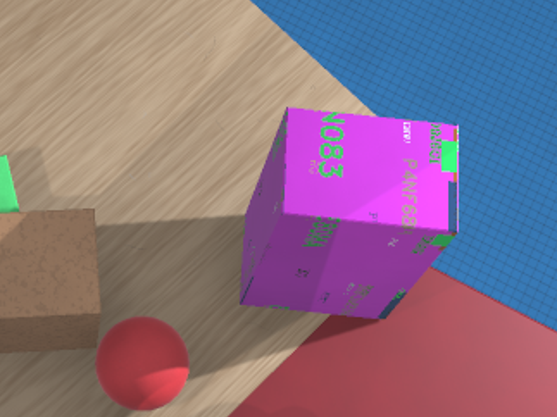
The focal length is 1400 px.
Please give distance of the spot at pixel (275, 259) from the ball near (142, 364).
99 mm

How far is the box near (349, 212) from where the picture was taken?
739 mm

Using depth, how far is the spot at pixel (31, 242) from the box near (349, 212)?
190 mm

Distance of the ball near (142, 364) from the lens?
815 mm

What distance separates the spot at pixel (240, 221) from the camera?
914 mm

